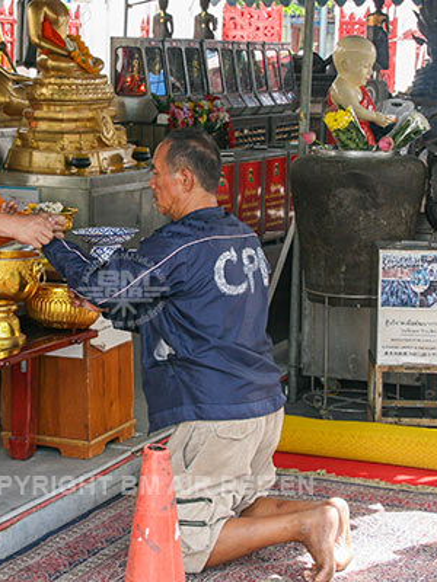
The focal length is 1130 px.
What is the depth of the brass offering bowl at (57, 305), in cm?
399.6
